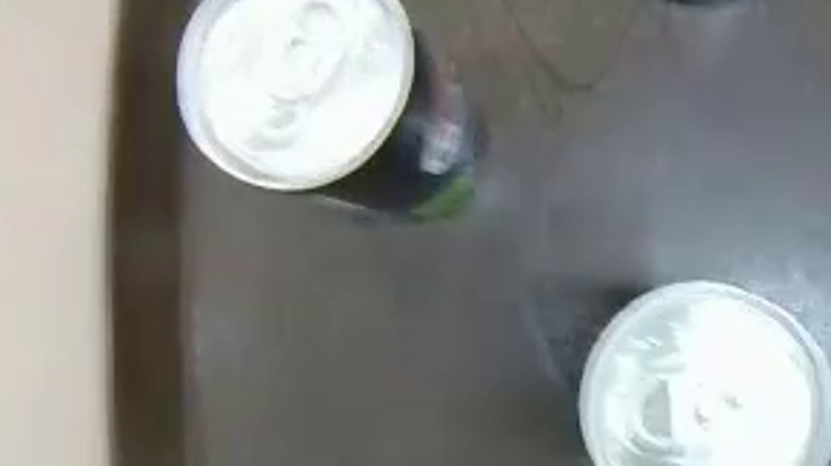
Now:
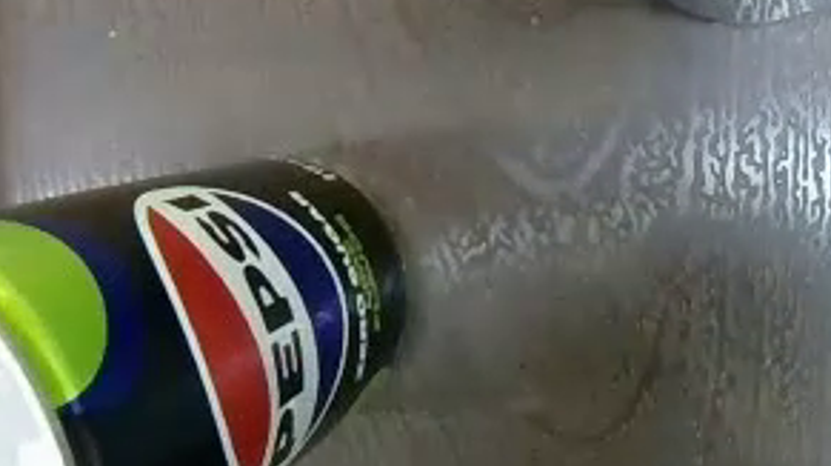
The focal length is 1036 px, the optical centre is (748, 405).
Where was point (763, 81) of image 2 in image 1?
[696, 37]
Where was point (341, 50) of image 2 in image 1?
out of view
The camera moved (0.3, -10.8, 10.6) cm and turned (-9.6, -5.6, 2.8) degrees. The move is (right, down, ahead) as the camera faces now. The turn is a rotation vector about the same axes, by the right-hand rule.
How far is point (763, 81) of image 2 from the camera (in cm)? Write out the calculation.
Match in image 1: (696, 37)
Lens distortion: too large to triangulate
Depth ≈ 18.6 cm
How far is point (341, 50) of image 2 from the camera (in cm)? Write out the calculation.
Match in image 1: out of view, so can't triangulate
Depth ≈ 18.0 cm
